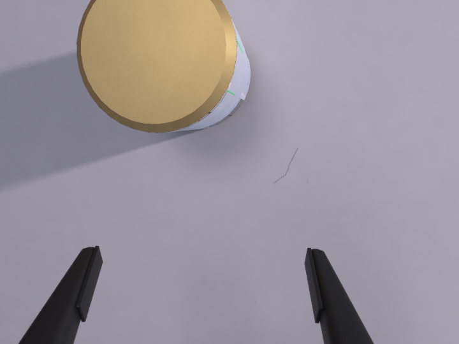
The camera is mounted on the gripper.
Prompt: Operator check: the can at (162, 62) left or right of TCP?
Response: My answer: left.

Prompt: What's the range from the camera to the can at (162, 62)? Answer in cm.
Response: Its depth is about 18.7 centimetres.

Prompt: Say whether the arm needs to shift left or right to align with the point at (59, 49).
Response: Left, no doubt.

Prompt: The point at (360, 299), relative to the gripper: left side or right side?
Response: I'm going with right.

